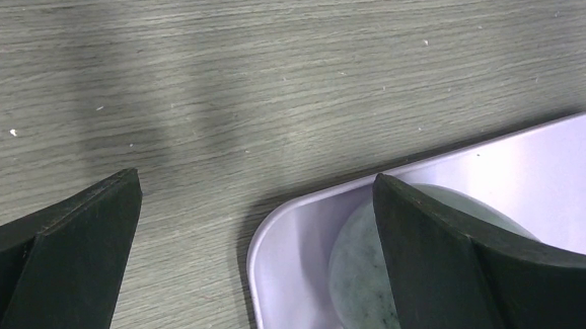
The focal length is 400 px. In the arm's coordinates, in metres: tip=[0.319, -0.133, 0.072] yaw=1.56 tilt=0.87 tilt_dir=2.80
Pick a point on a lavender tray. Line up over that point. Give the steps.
Lavender tray: pixel (526, 172)
Where the gripper would land: (216, 159)
Gap right in the picture: about 0.226 m
Gap up in the picture: about -0.019 m
Picture right, in the arm's axes = (cos(yaw), sin(yaw)) = (cos(1.56), sin(1.56)) = (0.011, 1.000)
Picture up, in the arm's axes = (-sin(yaw), cos(yaw)) = (-1.000, 0.011)
Move = gap right * picture right + gap up * picture up = 0.226 * (0.011, 1.000) + (-0.019) * (-1.000, 0.011) = (0.021, 0.226) m
Target = tip + move = (0.319, -0.133) + (0.021, 0.226) = (0.340, 0.093) m
Distance to move = sqrt(0.021^2 + 0.226^2) = 0.227 m
Lined up already (within 0.02 m)? 0.227 >= 0.02, so no
